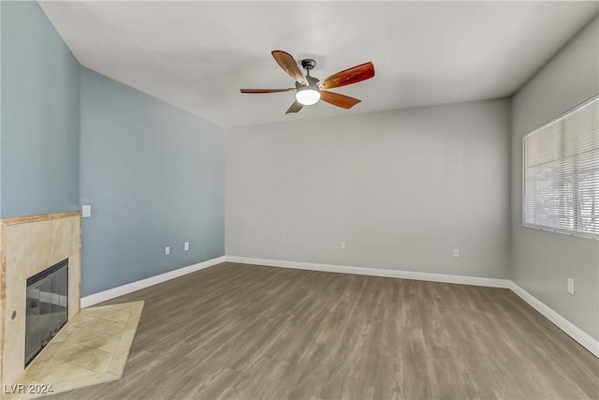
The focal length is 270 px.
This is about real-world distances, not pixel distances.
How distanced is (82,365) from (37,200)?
1328 millimetres

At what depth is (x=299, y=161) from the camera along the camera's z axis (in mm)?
4973

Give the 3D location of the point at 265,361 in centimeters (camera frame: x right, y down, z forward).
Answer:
(-25, 119, 202)

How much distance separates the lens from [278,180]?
5.13 m

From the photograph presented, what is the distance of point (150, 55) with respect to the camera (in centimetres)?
277

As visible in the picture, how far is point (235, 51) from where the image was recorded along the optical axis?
2650 mm

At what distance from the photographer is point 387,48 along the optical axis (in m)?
2.60

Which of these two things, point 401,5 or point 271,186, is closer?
point 401,5

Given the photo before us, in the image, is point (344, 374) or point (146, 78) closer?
point (344, 374)

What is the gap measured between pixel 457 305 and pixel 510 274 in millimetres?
1281

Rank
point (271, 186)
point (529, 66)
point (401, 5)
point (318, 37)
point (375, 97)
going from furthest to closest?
point (271, 186) > point (375, 97) > point (529, 66) > point (318, 37) > point (401, 5)

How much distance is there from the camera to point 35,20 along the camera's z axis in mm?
2068

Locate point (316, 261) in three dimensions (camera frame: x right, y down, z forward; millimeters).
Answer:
(306, 1092, 4832)

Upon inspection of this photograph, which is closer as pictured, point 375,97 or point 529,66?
point 529,66

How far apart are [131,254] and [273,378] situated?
2.75 meters

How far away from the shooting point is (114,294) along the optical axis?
3.35 m

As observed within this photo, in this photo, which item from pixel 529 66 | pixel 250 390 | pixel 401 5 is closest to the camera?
pixel 250 390

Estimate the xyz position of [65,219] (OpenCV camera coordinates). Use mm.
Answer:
(-2204, 186, 2580)

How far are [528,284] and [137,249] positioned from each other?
4.94 metres

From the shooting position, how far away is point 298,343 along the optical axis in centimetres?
228

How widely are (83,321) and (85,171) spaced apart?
1.60 meters

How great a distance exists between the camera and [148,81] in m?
3.37

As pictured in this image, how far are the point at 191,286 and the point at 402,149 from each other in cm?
376
